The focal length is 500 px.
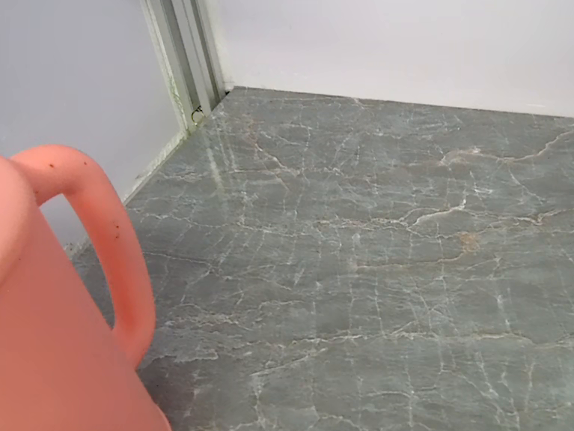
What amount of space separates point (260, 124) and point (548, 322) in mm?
269

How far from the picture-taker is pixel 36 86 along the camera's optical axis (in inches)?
14.56

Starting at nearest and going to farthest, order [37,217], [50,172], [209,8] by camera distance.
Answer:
[37,217] < [50,172] < [209,8]

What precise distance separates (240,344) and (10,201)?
0.13 m

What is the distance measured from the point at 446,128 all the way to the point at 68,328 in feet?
1.01

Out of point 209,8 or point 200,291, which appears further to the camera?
point 209,8

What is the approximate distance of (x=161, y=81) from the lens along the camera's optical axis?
0.48 m

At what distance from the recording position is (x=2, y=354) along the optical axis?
0.431ft

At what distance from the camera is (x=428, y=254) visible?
280mm

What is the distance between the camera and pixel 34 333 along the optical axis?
0.458 ft

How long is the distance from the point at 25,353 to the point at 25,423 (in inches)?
0.70

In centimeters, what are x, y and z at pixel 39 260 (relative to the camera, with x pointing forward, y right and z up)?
(14.3, -6.0, -1.2)

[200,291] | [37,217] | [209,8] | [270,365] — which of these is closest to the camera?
[37,217]

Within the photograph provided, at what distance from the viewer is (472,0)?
0.38 metres

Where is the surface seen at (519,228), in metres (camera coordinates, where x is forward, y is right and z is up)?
(0.284, 0.140, -0.007)

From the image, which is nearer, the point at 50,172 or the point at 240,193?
the point at 50,172

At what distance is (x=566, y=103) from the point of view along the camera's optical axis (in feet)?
1.28

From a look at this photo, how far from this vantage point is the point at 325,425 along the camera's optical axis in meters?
0.21

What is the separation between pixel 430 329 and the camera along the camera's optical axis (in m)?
0.24

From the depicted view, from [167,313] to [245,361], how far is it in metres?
0.06

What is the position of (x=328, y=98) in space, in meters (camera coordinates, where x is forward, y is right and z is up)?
(0.443, 0.039, 0.089)

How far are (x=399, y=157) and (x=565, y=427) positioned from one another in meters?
0.22

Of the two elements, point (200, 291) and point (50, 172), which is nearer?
point (50, 172)
